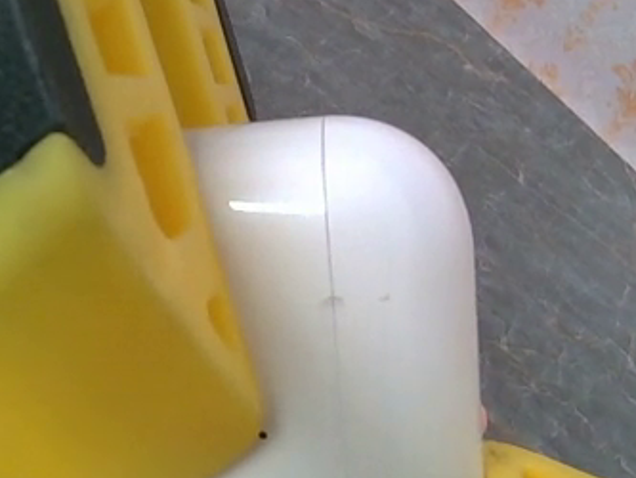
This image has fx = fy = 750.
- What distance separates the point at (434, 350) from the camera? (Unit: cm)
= 7.4
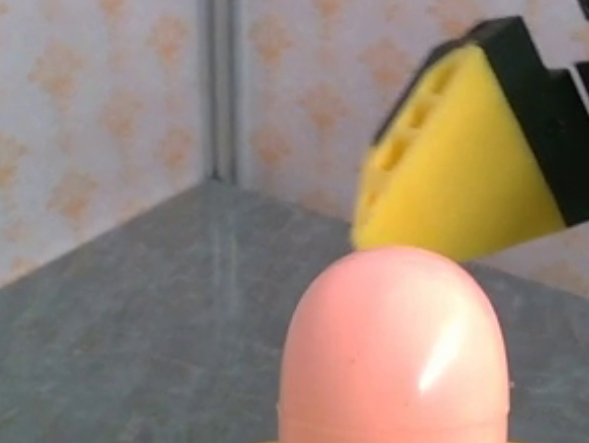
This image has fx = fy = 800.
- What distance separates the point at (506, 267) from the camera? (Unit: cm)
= 80.2
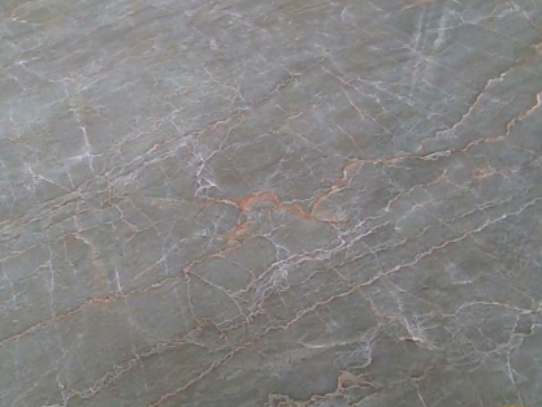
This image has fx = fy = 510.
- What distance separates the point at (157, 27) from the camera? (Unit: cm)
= 30.2
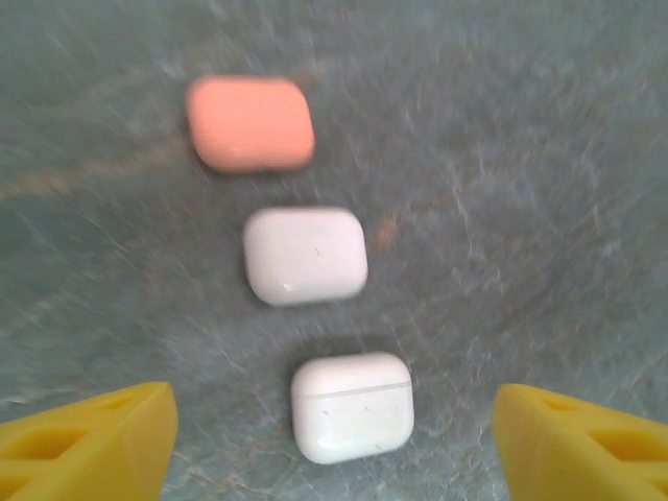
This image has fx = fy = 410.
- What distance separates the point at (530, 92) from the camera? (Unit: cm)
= 31.8
